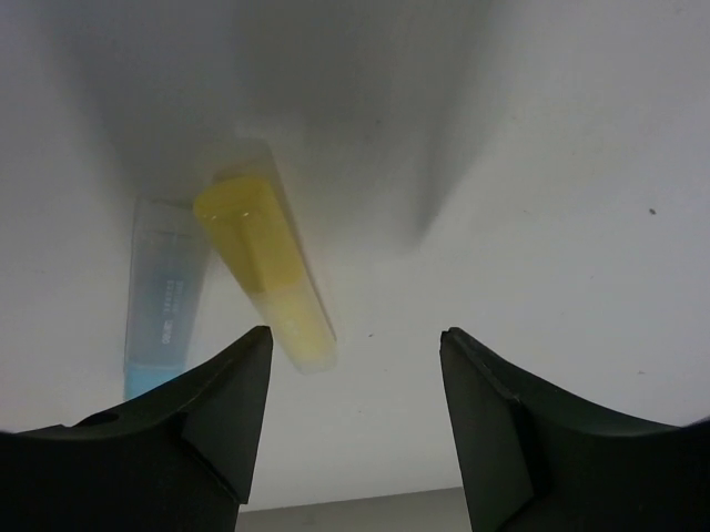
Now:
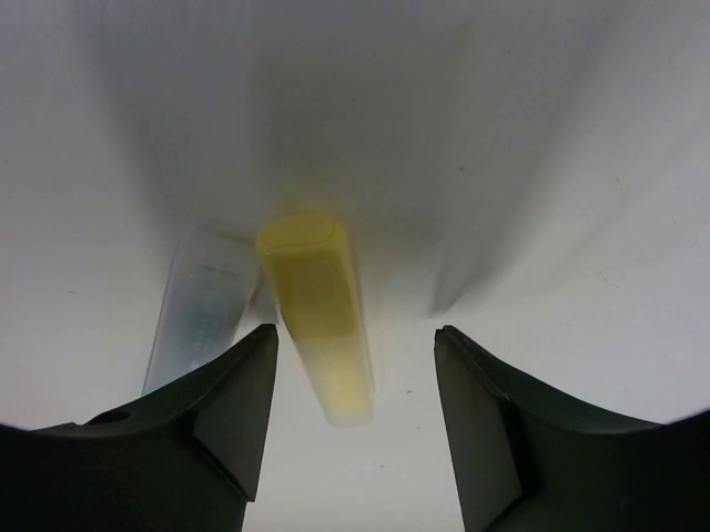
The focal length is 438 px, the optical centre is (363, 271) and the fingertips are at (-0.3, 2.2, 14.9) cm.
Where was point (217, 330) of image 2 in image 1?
[183, 290]
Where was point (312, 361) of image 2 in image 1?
[267, 313]
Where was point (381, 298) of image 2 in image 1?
[321, 246]
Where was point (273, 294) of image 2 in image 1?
[220, 256]
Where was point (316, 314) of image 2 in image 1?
[262, 268]
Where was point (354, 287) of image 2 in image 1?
[291, 238]
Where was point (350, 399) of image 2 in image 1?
[311, 345]
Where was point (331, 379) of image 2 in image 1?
[288, 327]
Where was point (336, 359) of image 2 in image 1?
[289, 308]
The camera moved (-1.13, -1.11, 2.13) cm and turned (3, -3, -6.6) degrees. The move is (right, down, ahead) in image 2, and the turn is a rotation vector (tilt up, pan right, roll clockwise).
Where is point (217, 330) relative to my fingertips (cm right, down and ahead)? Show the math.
Same point in image 1: (183, 290)
Lens distortion: small
With the camera's turn undone = (183, 290) rotated by (-3, 3, 6.6) degrees = (207, 293)
Shift in y = 293 - 330 = -37 px
Pixels from centre = 293 - 271 = 22 px
Depth = (focal length * move down - pixels from centre * move ahead) / shift = (438 * (-1.11) - 22 * 2.13) / (-37) = (-486.18 - 46.86) / (-37) = -533.04 / (-37) = 14.4 cm
Right of the camera = (x - centre x) * depth / focal length = (217 - 363) * 14.4 / 438 = -4.8 cm
Down from the camera = (y - centre y) * depth / focal length = (330 - 271) * 14.4 / 438 = 1.9 cm
From the fingertips = (right, down, depth) - fingertips = (-4.8, 1.9, 14.4) - (-0.3, 2.2, 14.9) = (-4.5, -0.3, -0.5) cm
Between the fingers? maybe
